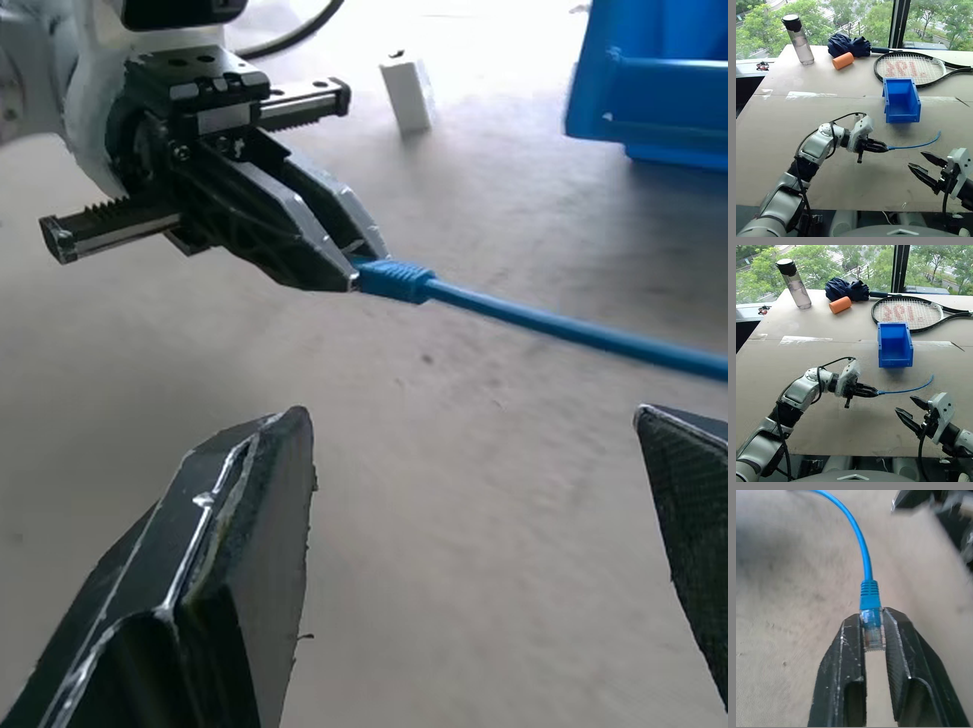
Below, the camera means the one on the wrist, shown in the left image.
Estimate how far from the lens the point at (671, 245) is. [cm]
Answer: 20.4 centimetres
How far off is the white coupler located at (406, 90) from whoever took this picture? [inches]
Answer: 11.6 inches
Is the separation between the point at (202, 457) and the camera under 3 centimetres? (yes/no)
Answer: No
